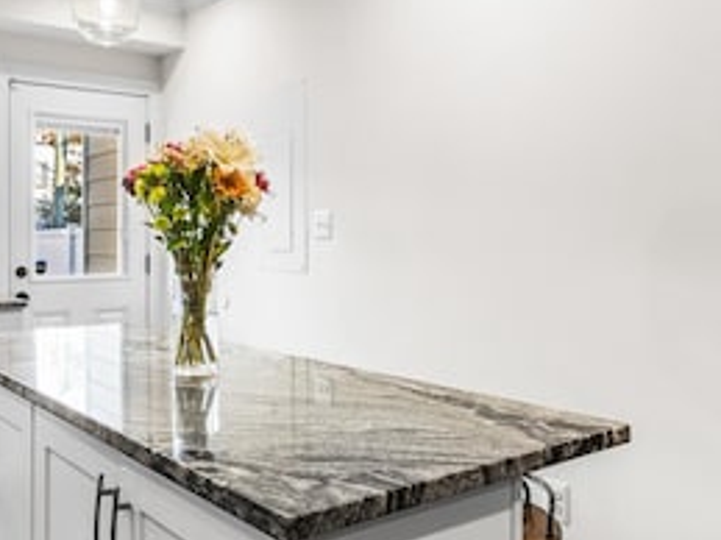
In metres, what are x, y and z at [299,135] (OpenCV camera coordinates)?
(-0.29, -0.61, 3.70)

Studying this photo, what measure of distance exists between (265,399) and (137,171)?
0.59 meters

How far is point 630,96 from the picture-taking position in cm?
244

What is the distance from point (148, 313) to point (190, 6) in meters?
1.79

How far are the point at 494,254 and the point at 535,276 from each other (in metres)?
0.19

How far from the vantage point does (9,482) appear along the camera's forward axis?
187 cm

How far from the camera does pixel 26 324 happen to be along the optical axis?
3964 mm

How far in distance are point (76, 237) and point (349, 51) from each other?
81.7 inches

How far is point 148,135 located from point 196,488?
391cm

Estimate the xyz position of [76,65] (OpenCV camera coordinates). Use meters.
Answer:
(-1.60, -1.14, 4.43)

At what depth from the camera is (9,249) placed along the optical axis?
4.23m

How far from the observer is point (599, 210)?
99.5 inches

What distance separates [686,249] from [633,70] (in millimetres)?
535

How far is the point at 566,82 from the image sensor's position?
2.61 metres

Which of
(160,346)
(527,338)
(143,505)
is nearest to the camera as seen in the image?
(143,505)

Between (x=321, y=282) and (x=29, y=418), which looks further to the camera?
(x=321, y=282)

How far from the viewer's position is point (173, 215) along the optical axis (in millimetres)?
1757

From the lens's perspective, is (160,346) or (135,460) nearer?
(135,460)

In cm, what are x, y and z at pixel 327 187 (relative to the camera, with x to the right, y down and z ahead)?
(-16, -36, 355)

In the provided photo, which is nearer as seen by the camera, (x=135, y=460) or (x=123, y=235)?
(x=135, y=460)

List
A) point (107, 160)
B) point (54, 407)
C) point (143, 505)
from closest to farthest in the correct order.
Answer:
point (143, 505)
point (54, 407)
point (107, 160)

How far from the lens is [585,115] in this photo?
8.40 ft

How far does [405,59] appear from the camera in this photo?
3.17 metres
